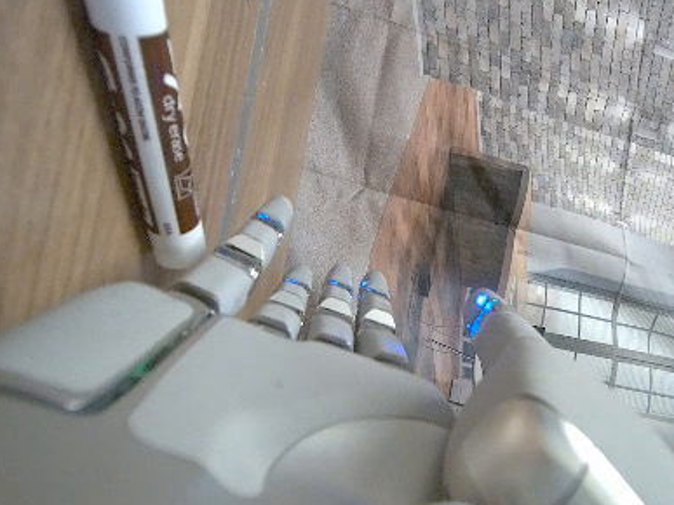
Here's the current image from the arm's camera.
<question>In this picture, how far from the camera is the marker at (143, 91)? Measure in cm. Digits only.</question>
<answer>11.5</answer>
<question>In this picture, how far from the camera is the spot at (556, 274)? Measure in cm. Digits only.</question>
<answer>52.6</answer>
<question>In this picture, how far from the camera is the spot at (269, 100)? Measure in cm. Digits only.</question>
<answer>29.3</answer>
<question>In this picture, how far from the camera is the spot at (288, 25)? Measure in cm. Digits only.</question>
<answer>30.6</answer>
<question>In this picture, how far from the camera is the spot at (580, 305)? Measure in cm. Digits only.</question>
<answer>52.5</answer>
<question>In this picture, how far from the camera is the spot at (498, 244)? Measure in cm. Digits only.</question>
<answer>52.7</answer>
